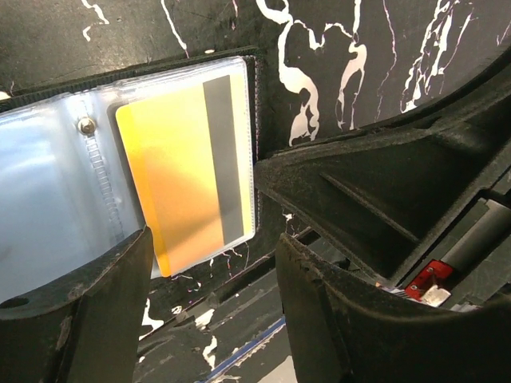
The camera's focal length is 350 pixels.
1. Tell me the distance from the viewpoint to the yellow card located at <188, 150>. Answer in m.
0.145
